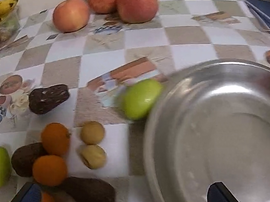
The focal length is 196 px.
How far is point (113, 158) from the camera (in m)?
0.202
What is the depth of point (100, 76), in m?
0.258
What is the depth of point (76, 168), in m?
0.202
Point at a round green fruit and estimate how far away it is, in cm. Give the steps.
Pixel: (141, 98)
Edge pixels: (126, 118), (151, 78)
Apparent span = sqrt((151 - 126)^2 + (118 - 78)^2) = 47 px
Real span: about 5.0 cm
Depth = focal length * real span / apparent span = 196 * 5.0 / 47 = 20.9 cm
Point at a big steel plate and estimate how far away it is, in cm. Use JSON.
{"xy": [245, 160], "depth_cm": 17.7}
